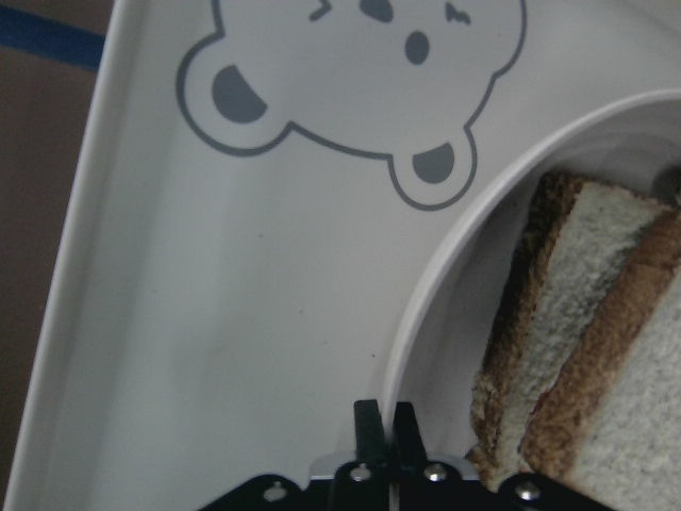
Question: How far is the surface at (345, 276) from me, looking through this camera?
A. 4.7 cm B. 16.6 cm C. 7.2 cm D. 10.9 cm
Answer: B

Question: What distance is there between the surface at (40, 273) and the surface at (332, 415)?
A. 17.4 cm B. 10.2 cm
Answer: B

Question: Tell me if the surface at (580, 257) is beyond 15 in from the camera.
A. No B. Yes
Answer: A

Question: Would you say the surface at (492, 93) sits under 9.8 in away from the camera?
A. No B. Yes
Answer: B

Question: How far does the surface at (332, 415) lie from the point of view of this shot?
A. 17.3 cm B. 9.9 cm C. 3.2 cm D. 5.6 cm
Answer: A

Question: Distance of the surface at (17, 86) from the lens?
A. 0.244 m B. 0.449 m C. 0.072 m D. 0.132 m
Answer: D

